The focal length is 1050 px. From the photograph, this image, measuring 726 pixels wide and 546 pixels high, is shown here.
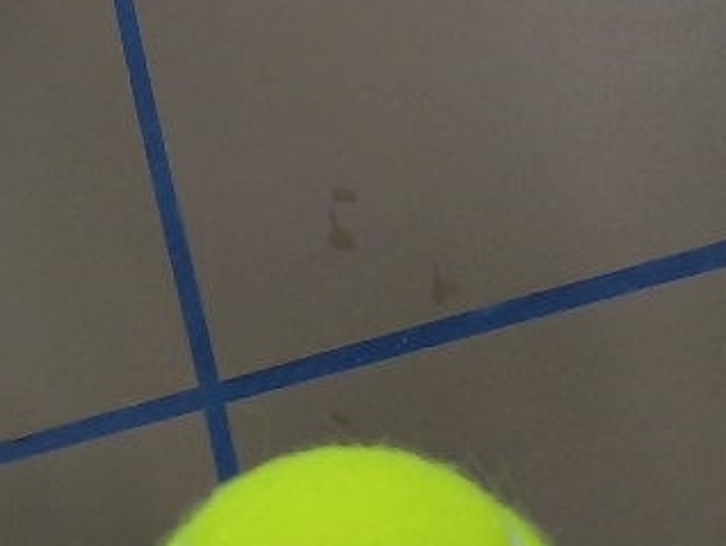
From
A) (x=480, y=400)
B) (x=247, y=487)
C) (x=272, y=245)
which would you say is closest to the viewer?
(x=247, y=487)

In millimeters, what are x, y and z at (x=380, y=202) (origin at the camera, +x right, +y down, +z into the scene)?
(7, -31, 456)

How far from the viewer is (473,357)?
435 millimetres

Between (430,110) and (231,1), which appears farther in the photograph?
(231,1)

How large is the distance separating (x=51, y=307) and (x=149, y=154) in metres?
0.09

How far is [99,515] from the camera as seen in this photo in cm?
46.0

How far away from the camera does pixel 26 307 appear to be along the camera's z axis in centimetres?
48.8

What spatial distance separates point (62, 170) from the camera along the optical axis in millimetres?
497

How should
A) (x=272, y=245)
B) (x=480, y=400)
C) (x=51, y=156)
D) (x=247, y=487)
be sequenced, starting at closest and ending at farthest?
(x=247, y=487) → (x=480, y=400) → (x=272, y=245) → (x=51, y=156)

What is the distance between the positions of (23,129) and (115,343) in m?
0.12

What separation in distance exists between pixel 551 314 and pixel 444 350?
0.04 meters

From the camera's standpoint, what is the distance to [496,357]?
1.419ft

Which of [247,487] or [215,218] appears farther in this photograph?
[215,218]

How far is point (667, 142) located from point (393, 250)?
0.12 m

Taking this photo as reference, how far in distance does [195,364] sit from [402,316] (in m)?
0.10

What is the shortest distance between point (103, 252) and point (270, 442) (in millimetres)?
120

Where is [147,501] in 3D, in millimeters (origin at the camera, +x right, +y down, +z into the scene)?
(-94, 99, 456)

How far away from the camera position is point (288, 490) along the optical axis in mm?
145

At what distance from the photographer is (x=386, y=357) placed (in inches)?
17.44

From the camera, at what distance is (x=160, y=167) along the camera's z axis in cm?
48.4

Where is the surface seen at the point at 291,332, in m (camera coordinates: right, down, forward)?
(-0.031, 0.026, 0.454)

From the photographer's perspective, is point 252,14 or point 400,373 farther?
point 252,14

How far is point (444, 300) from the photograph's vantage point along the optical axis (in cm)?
44.2
